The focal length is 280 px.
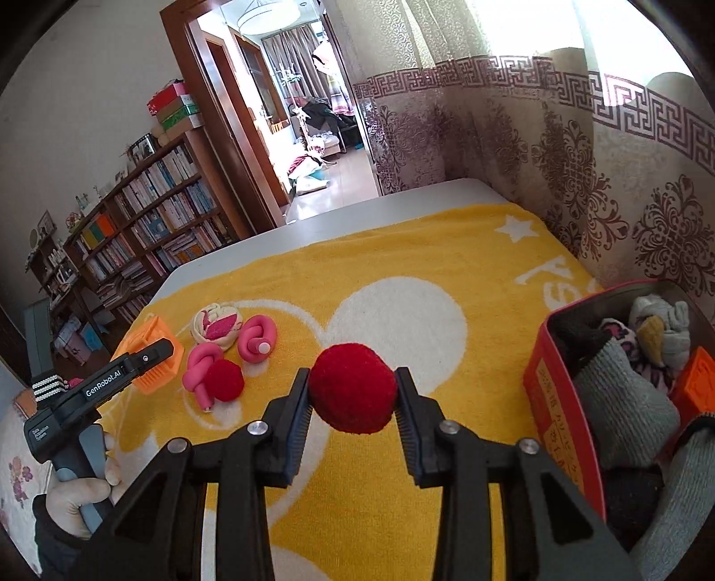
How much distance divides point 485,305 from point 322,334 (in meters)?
0.164

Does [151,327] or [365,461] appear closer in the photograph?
[365,461]

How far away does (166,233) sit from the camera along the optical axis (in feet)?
4.840

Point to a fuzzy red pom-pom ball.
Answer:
(353, 386)

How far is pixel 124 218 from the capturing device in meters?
1.339

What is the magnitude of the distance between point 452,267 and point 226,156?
63.94 inches

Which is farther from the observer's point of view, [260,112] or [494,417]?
[260,112]

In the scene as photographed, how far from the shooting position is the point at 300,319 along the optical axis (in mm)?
309

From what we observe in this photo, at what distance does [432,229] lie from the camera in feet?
1.175

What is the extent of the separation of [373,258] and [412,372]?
0.182 meters

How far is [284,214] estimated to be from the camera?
8.426 feet

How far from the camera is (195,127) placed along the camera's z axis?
1.097m

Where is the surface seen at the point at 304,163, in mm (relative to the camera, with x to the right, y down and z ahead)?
(-567, -1677, 2925)

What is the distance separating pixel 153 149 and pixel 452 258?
1.801 metres

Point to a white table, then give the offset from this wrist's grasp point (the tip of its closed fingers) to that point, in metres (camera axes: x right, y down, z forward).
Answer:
(277,237), offset (-0.151, -0.173, 0.401)

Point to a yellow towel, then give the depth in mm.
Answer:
[402, 250], 348 mm

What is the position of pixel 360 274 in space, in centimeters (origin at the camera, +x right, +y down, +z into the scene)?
(1.1, -3.7, 33.7)

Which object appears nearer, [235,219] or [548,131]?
[548,131]

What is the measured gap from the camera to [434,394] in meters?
0.194

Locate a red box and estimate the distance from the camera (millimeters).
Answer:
(559, 398), 114 millimeters

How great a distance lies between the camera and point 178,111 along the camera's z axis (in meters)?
0.989
